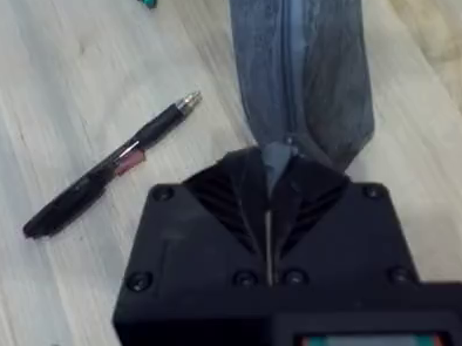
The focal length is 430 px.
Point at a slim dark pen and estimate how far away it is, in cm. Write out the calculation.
Pixel: (74, 201)
Edge pixels: (28, 237), (201, 98)
Apparent span = √((201 − 28)² + (237 − 98)²) = 222 px
Real span ≈ 14.3 cm
Distance from the camera = focal length × real span ÷ apparent span = 430 × 14.3 ÷ 222 = 27.7 cm
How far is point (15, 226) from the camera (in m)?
0.287
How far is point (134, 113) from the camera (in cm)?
29.8
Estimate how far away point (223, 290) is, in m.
0.105
